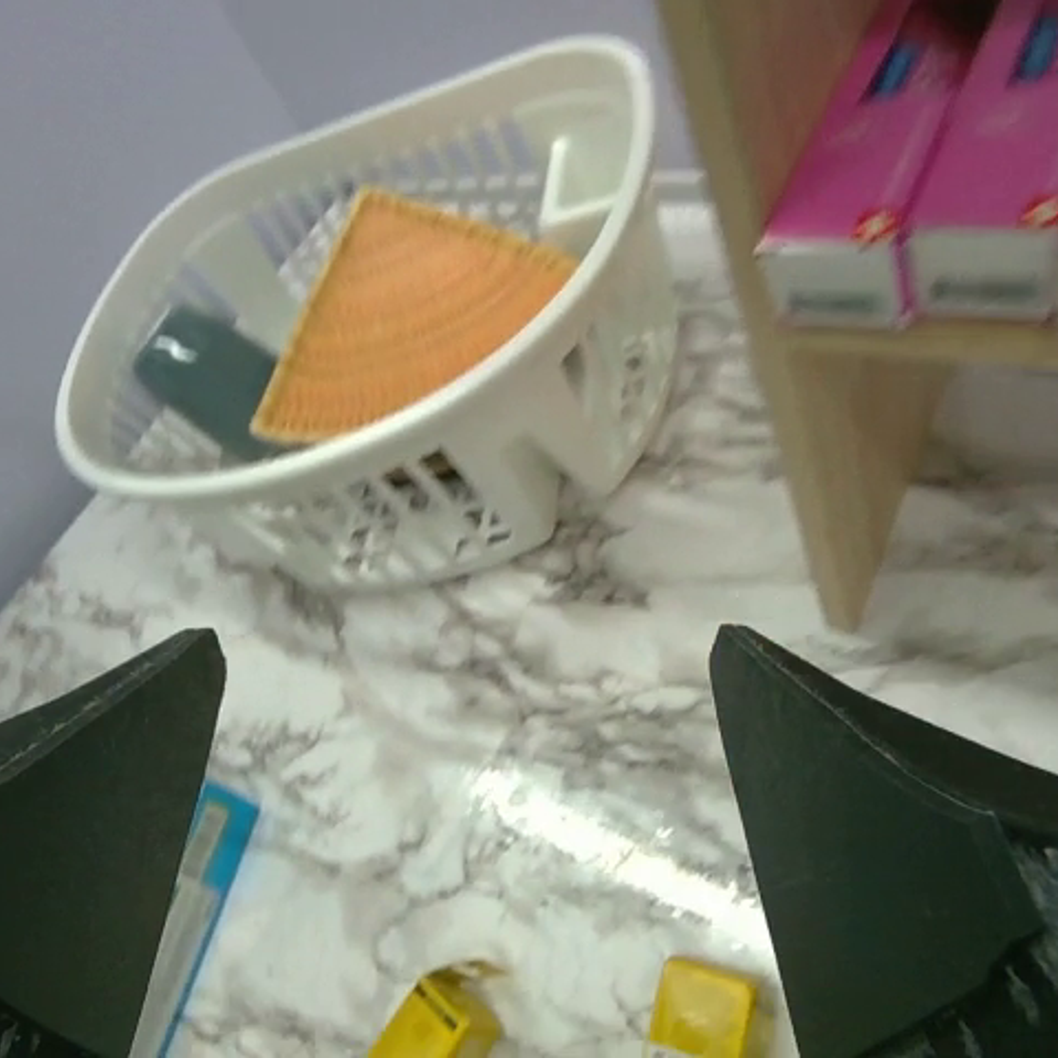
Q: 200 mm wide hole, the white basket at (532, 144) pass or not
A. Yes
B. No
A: B
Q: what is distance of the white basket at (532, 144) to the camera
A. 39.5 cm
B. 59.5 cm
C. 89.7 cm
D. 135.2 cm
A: B
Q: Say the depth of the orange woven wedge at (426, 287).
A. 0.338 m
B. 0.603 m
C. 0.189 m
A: B
